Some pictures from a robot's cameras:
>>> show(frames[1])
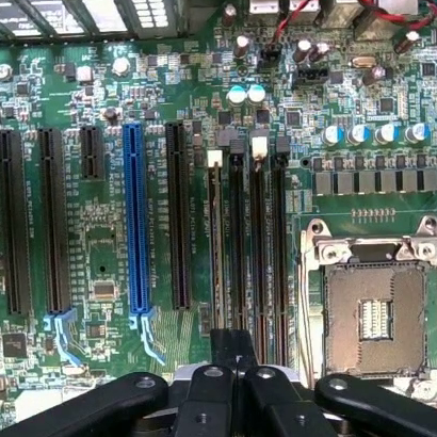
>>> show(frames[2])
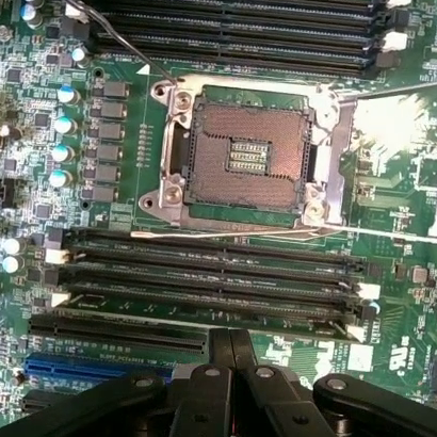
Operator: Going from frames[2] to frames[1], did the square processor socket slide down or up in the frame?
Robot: down
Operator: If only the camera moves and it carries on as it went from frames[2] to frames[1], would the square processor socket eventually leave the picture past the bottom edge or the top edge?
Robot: the bottom edge
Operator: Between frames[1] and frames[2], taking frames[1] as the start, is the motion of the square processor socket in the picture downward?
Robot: no
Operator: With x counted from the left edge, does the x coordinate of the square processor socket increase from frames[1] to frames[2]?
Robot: no
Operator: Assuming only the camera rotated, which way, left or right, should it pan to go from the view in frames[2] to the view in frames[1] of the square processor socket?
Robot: left
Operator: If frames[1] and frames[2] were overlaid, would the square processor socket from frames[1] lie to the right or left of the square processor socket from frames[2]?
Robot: right
